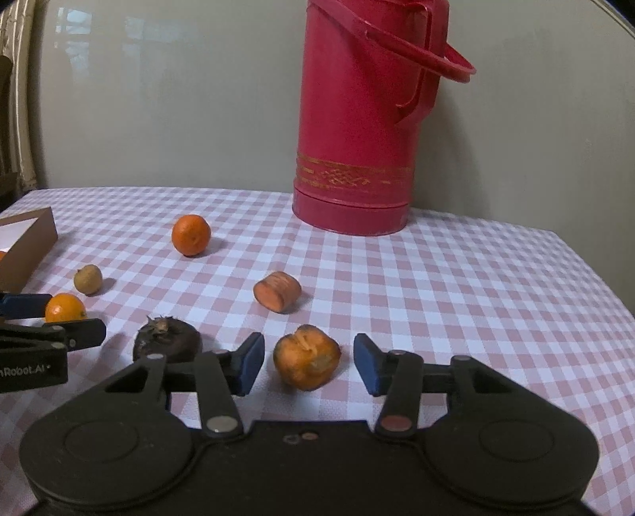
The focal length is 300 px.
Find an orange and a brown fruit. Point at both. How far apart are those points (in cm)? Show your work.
Orange: pixel (190, 232), depth: about 24.9 cm
Brown fruit: pixel (307, 355), depth: about 14.4 cm
Difference in the image plane: about 13.2 cm
Depth difference = 24.9 - 14.4 = 10.5 cm
Distance = sqrt(difference in the image plane^2 + depth difference^2) = sqrt(13.2^2 + 10.5^2) = 16.9 cm
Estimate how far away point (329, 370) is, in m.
0.152
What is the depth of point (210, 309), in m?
0.207
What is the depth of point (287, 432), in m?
0.055
